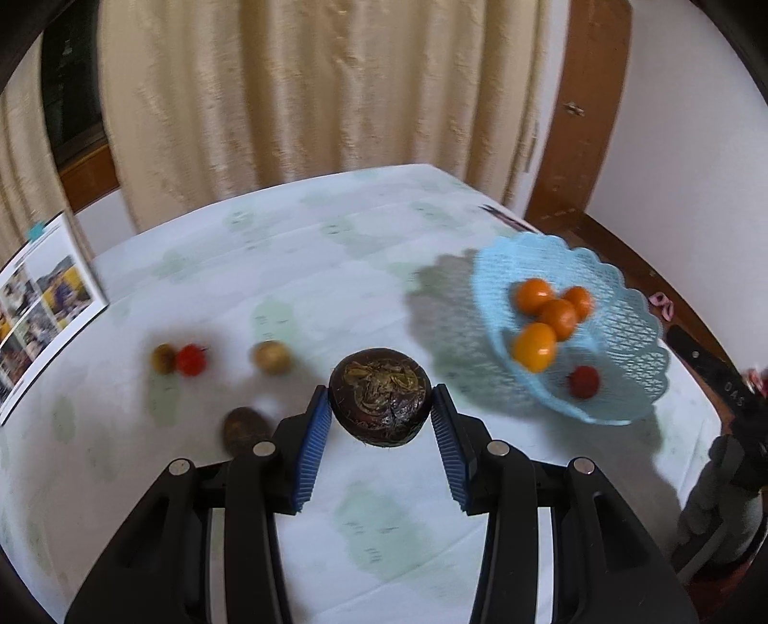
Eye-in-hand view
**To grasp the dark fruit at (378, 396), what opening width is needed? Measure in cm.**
The dark fruit at (378, 396): about 4.2 cm.

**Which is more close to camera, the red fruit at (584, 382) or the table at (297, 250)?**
Should be the red fruit.

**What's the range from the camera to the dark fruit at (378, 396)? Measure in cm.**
Around 10.5 cm.

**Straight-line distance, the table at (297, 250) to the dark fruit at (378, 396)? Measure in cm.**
Looks like 26.3 cm.

